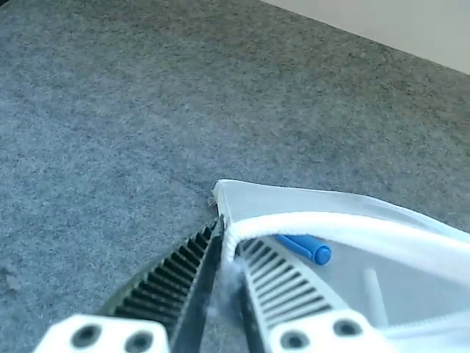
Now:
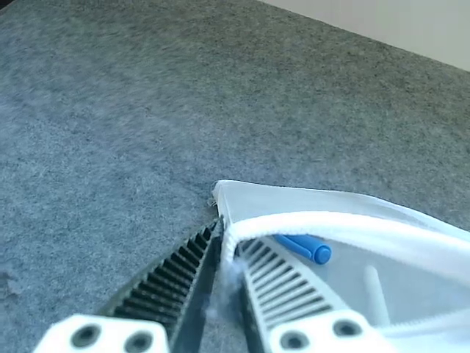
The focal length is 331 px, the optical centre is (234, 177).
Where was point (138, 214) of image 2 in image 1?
[138, 212]
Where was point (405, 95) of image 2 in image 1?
[405, 98]
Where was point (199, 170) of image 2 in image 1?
[199, 169]
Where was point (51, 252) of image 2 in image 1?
[50, 249]
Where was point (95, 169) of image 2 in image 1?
[96, 166]
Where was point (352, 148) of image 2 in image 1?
[352, 150]
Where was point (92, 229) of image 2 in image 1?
[91, 226]
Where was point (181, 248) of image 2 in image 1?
on the gripper
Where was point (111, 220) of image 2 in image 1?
[111, 218]
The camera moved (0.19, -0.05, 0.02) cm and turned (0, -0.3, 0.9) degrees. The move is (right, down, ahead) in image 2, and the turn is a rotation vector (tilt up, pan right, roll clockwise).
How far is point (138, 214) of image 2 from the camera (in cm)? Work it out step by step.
Same point in image 1: (138, 212)
Lens distortion: small
Corrected for the turn = (138, 212) rotated by (0, 0.3, -0.9) degrees = (140, 213)
Disparity in x = 140 - 138 = 2 px, too small to triangulate
Estimated depth ≈ 28.4 cm
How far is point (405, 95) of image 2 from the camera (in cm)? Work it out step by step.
Same point in image 1: (405, 98)
Lens distortion: small
Corrected for the turn = (405, 98) rotated by (0, 0.3, -0.9) degrees = (406, 95)
Disparity in x = 406 - 405 = 1 px, too small to triangulate
Estimated depth ≈ 36.4 cm
